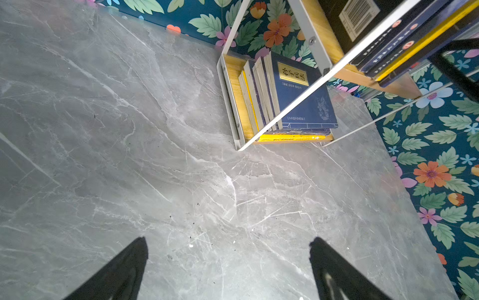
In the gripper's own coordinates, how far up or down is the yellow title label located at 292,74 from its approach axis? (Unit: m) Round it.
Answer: It's 0.07 m up.
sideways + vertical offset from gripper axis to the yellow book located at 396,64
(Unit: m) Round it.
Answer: Go 0.19 m right and 0.09 m up.
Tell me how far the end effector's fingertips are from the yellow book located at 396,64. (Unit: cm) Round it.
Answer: Estimated at 25 cm.
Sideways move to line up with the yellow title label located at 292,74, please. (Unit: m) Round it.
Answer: From here, 0.12 m right.
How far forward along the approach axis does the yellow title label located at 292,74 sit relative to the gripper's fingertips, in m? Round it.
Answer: Roughly 0.29 m.
